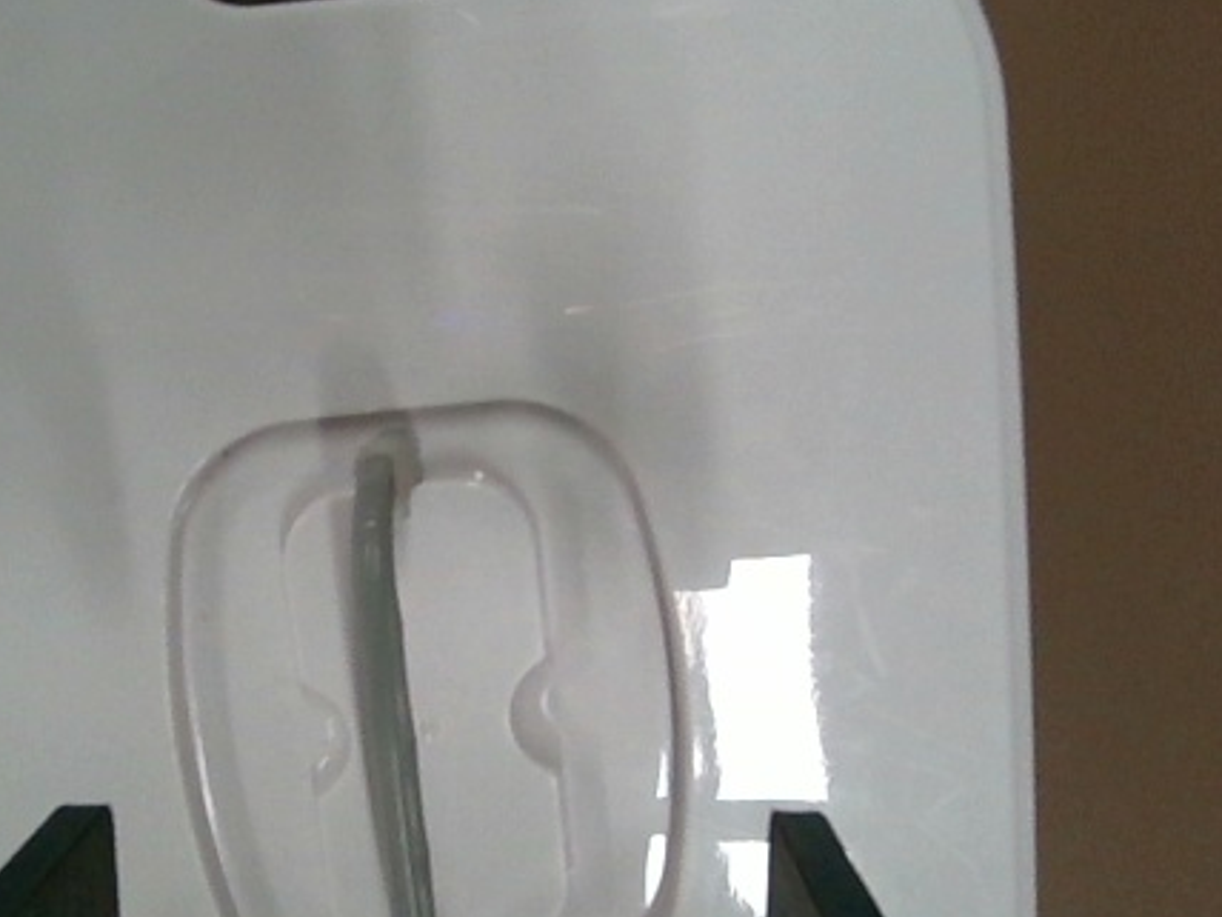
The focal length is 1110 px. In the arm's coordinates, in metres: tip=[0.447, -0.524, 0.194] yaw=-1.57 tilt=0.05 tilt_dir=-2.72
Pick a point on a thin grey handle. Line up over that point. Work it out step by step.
Thin grey handle: at (392, 729)
Going straight down, the gripper lands at: (454, 714)
Error right in the picture ≈ -0.013 m
Error up in the picture ≈ -0.003 m
Picture right, in the arm's axes = (cos(yaw), sin(yaw)) = (cos(-1.57), sin(-1.57)) = (0.001, -1.000)
Picture up, in the arm's axes = (-sin(yaw), cos(yaw)) = (1.000, 0.001)
Move = error right × picture right + error up × picture up = -0.013 × (0.001, -1.000) + (-0.003) × (1.000, 0.001) = (-0.003, 0.013) m
New position = tip + move = (0.447, -0.524) + (-0.003, 0.013) = (0.444, -0.511) m
Length of the move = √((-0.003)² + 0.013²) = 0.013 m
Lined up before moving (within 0.02 m)? 0.013 < 0.02, so yes
